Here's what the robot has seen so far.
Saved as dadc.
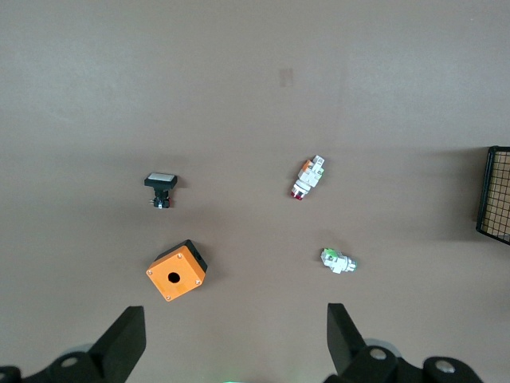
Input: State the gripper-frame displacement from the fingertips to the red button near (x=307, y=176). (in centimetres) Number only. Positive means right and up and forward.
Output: (9.6, 6.1, 37.3)
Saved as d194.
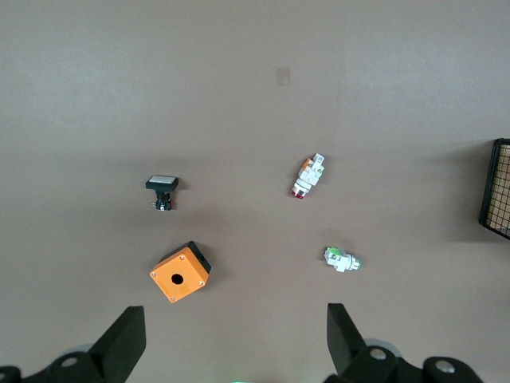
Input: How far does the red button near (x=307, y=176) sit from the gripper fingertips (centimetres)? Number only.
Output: 38.7
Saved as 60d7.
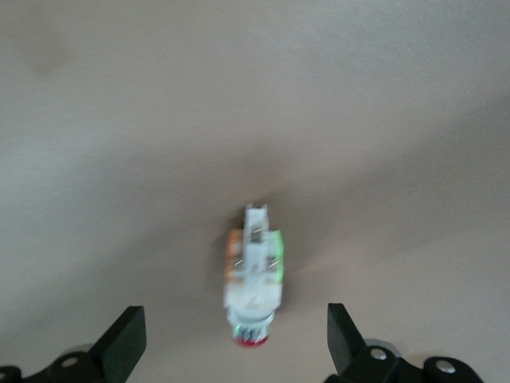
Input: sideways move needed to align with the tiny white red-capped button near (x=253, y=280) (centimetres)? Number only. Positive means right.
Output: 0.8
